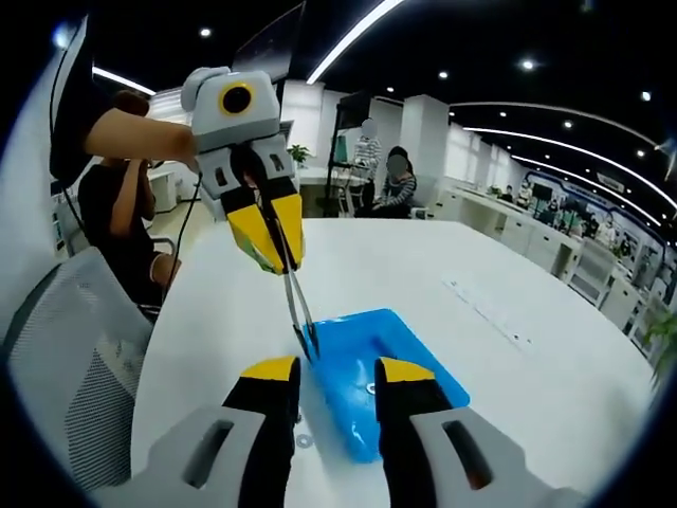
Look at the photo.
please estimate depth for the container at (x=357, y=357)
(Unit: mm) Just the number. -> 268
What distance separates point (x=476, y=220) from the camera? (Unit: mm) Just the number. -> 2942
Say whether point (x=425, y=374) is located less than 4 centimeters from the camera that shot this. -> No.
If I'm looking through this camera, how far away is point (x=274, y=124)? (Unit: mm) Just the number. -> 164
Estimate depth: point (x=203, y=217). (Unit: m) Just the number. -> 2.795
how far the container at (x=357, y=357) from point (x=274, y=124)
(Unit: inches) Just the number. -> 10.9
